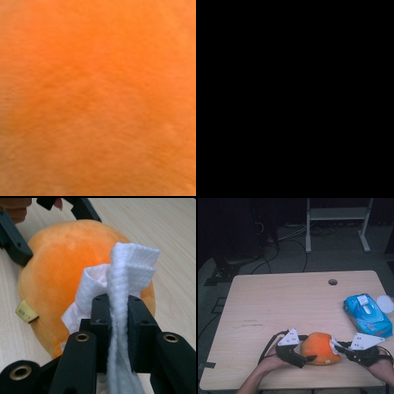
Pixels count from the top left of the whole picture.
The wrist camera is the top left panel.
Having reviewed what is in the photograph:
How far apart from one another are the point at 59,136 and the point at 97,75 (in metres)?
0.014

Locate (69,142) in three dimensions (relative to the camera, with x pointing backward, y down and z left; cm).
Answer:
(-8.1, 0.8, 0.6)

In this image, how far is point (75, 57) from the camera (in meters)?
0.085

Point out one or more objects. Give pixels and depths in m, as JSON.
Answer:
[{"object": "plush", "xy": [97, 147], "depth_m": 0.082}]

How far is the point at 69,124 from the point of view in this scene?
8.2cm

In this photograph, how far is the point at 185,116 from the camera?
0.086 metres

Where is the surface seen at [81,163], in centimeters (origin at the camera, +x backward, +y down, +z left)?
(-8.1, 1.3, 0.3)

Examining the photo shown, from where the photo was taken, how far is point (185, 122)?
0.086m

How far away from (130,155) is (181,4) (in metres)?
0.035

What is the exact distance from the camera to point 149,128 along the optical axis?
0.084 m

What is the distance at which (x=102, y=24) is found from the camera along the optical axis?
0.088 m

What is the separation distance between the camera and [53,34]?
0.282 ft

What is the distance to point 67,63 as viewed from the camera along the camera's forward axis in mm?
85
